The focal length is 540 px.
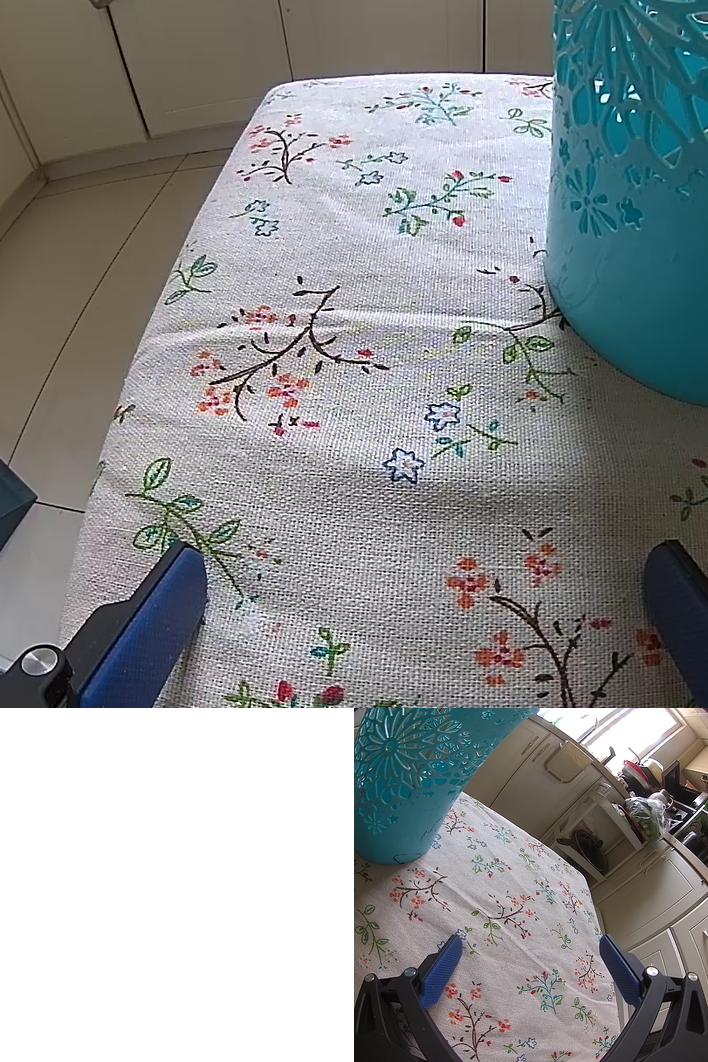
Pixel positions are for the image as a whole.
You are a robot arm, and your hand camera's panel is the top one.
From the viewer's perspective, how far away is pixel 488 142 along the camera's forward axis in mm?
220

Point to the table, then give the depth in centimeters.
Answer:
[358, 320], 16.0 centimeters

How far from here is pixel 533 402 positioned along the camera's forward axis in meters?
0.134

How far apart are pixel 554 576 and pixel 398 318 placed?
0.086 meters

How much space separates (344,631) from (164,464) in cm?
6.7

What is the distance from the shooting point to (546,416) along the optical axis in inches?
5.12

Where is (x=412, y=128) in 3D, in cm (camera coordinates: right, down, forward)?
(2.5, -10.6, 23.6)

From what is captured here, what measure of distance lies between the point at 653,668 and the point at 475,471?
0.063m

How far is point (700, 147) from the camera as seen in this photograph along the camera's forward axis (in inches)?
3.20

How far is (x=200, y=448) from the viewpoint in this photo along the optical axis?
139 mm

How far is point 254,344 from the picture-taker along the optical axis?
160mm

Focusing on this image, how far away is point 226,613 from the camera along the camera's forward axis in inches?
4.29

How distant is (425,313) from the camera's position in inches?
6.22

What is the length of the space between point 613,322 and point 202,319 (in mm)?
125

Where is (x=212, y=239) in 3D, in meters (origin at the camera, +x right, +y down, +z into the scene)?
(-0.056, -0.045, 0.202)

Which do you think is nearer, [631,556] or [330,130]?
[631,556]

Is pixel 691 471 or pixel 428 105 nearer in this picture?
pixel 691 471

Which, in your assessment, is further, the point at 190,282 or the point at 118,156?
the point at 118,156
